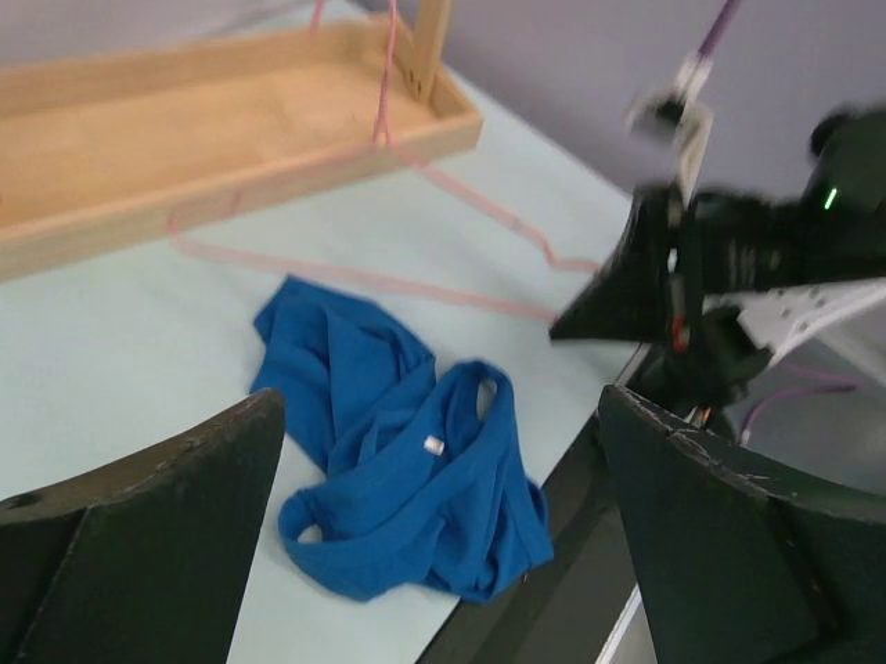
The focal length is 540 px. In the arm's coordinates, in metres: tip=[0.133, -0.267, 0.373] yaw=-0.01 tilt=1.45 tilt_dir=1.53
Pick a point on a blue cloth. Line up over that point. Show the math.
Blue cloth: pixel (425, 498)
Going straight down, the gripper lands at: (353, 579)
Offset right in the picture ~ 0.053 m
Offset up in the picture ~ 0.063 m
Picture right, in the arm's axes = (cos(yaw), sin(yaw)) = (cos(-0.01), sin(-0.01)) = (1.000, -0.010)
Picture up, in the arm's axes = (-sin(yaw), cos(yaw)) = (0.010, 1.000)
Move = offset right * picture right + offset up * picture up = 0.053 * (1.000, -0.010) + 0.063 * (0.010, 1.000) = (0.054, 0.062) m
New position = tip + move = (0.133, -0.267) + (0.054, 0.062) = (0.187, -0.205) m
Length of the move = sqrt(0.054**2 + 0.062**2) = 0.082 m
Already lined up (within 0.02 m)? 0.082 >= 0.02, so no
